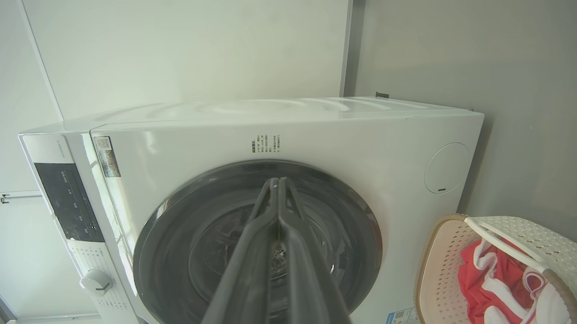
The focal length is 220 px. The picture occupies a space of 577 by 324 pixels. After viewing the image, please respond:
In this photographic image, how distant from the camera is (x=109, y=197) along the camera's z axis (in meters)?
0.385

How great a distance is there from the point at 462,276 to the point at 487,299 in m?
0.052

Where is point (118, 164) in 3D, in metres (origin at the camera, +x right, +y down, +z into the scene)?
(-0.274, -0.023, 0.352)

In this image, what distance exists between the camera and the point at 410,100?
0.671m

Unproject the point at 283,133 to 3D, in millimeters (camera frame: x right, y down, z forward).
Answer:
(-10, -77, 375)

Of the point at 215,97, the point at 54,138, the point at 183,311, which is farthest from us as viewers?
the point at 215,97

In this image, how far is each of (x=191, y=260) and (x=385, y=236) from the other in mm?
412

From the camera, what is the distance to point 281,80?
91.7cm

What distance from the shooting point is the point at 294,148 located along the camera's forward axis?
386 mm

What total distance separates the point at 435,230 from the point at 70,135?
0.656 meters

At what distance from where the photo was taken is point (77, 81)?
2.553 feet

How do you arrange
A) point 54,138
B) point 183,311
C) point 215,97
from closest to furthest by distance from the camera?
point 54,138, point 183,311, point 215,97

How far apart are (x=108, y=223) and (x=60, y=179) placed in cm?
11.4

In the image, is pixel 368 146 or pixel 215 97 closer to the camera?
pixel 368 146

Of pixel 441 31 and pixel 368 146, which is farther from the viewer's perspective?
pixel 441 31

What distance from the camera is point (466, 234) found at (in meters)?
0.413

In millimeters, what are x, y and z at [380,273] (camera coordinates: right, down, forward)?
(217, 225, 523)

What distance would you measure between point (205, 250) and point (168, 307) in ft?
0.468

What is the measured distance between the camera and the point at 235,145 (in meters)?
0.370

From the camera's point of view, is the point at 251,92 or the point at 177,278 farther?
the point at 251,92

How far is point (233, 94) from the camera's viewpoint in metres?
0.902

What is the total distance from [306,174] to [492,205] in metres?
0.393

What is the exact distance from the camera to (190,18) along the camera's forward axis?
767 mm
